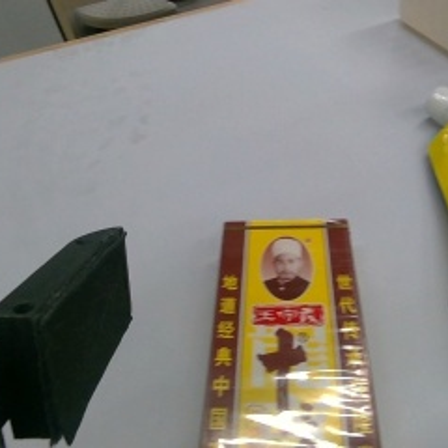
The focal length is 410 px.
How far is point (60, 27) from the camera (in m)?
1.219
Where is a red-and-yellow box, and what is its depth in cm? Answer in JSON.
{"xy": [288, 381], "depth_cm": 14.1}
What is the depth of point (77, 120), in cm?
30.2
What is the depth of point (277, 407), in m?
0.136
